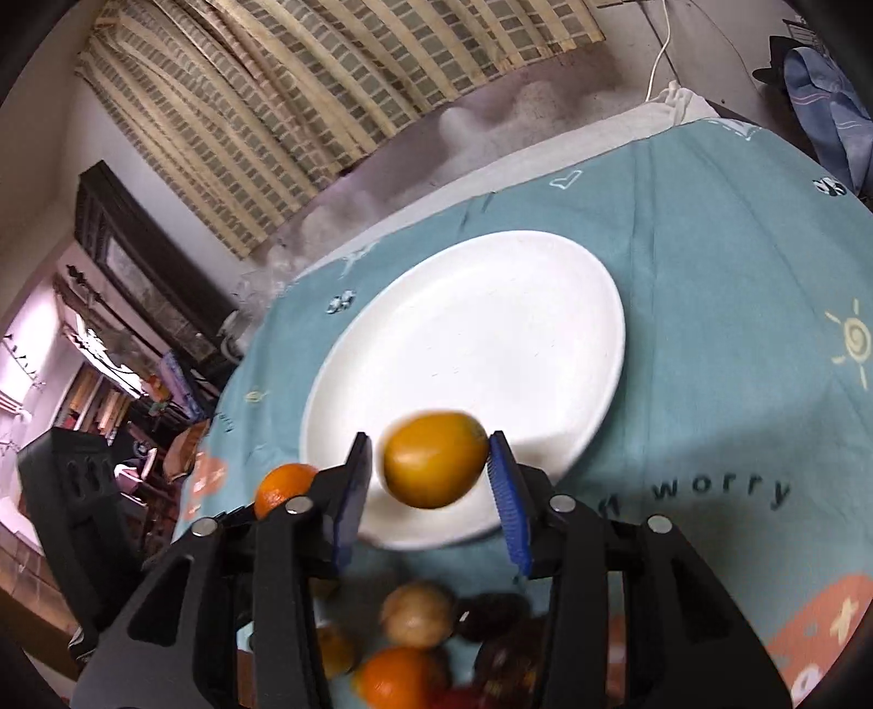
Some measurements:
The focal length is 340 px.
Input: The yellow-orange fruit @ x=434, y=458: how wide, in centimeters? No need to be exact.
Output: ~4 cm
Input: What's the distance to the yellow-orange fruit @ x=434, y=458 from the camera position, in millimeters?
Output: ~103 mm
